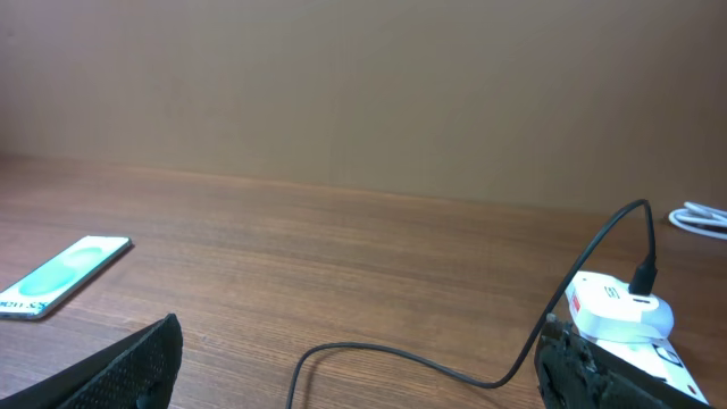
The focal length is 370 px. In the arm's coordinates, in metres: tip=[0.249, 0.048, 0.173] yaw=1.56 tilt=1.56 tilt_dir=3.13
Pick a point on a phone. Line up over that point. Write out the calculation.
Phone: pixel (34, 295)
Going straight down, the gripper lands: below the picture
Error right in the picture ≈ -0.335 m
Error up in the picture ≈ 0.227 m
Picture right, in the arm's axes = (cos(yaw), sin(yaw)) = (cos(1.56), sin(1.56)) = (0.011, 1.000)
Picture up, in the arm's axes = (-sin(yaw), cos(yaw)) = (-1.000, 0.011)
Move = error right · picture right + error up · picture up = -0.335 · (0.011, 1.000) + 0.227 · (-1.000, 0.011) = (-0.231, -0.333) m
Target = tip + move = (0.249, 0.048) + (-0.231, -0.333) = (0.018, -0.285) m
Length of the move = √((-0.231)² + (-0.333)²) = 0.405 m
Lined up to begin with (within 0.02 m)? 0.405 ≥ 0.02, so no
